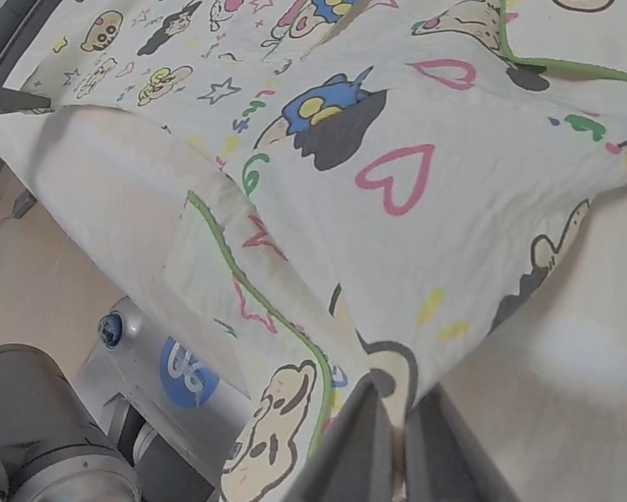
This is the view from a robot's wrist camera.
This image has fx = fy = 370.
**I'd like the distance from the camera to the spot at (514, 55).
A) 3.1 centimeters
B) 10.7 centimeters
C) 5.7 centimeters**
B) 10.7 centimeters

**What's the spatial distance between the spot at (284, 245) and the spot at (565, 47)?
A) 21.7 centimeters
B) 41.0 centimeters
C) 11.5 centimeters**
C) 11.5 centimeters

**What's the depth to the spot at (284, 245)?
A) 10.7 centimeters
B) 5.4 centimeters
C) 7.6 centimeters
D) 15.2 centimeters**
A) 10.7 centimeters

**Who is nearer to the camera, the spot at (80, 174) or the spot at (187, 16)?
A) the spot at (80, 174)
B) the spot at (187, 16)**
B) the spot at (187, 16)

**How far is the spot at (565, 47) from where the picture was taken?
A) 9.7 centimeters
B) 3.9 centimeters
C) 15.4 centimeters
D) 6.1 centimeters**
A) 9.7 centimeters

**Report the depth value at the spot at (265, 157).
A) 30.5 centimeters
B) 19.6 centimeters
C) 12.6 centimeters
D) 47.3 centimeters**
C) 12.6 centimeters

**What's the distance from my viewpoint to the spot at (320, 325)?
A) 62.6 centimeters
B) 19.3 centimeters
C) 10.7 centimeters
D) 34.8 centimeters**
C) 10.7 centimeters

